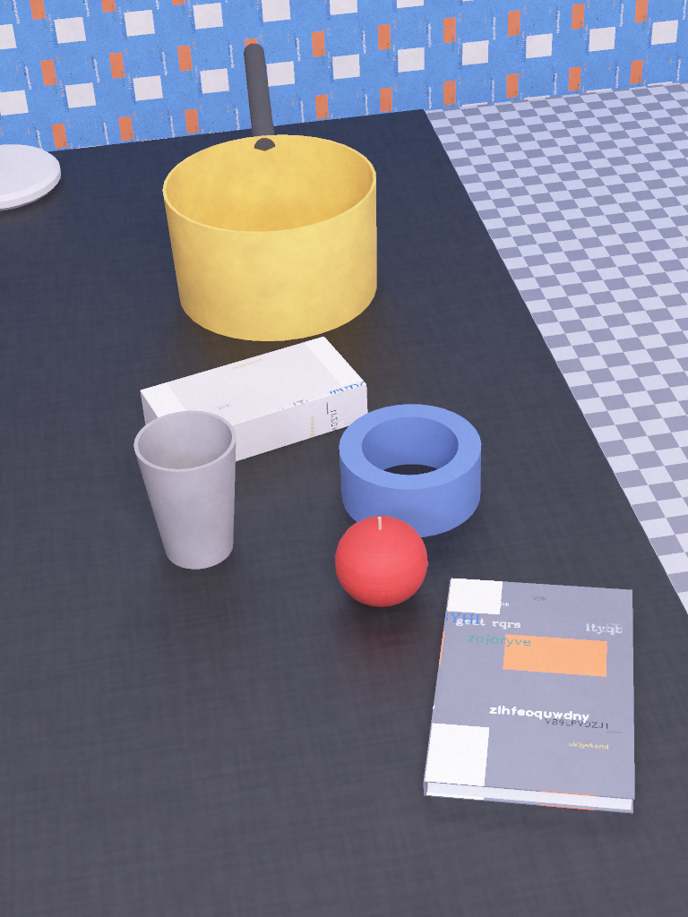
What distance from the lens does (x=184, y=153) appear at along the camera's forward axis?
1.710 meters

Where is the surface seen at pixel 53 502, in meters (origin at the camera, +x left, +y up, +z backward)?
(0.236, -0.036, -1.207)

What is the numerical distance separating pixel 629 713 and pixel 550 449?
30.9 centimetres

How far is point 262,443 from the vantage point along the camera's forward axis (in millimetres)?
1241

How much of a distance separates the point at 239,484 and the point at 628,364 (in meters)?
1.747

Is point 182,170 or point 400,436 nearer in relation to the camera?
point 400,436

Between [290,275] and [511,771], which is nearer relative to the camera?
[511,771]

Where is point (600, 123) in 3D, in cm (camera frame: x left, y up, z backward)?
(-63.5, 83.0, -368.2)

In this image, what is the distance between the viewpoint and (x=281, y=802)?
37.44 inches

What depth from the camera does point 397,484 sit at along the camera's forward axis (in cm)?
112.8

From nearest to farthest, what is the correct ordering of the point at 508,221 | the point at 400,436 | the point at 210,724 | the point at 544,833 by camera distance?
the point at 544,833 → the point at 210,724 → the point at 400,436 → the point at 508,221

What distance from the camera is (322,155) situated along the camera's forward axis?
146.7 cm

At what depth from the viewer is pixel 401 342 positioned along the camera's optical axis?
1.374 meters

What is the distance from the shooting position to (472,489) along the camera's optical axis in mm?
1157

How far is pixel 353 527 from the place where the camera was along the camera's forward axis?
42.40 inches

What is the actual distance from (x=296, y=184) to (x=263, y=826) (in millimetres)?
756

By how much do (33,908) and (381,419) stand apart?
1.570ft

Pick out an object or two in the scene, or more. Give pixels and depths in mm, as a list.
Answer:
- pot [272, 196]: 1507 mm
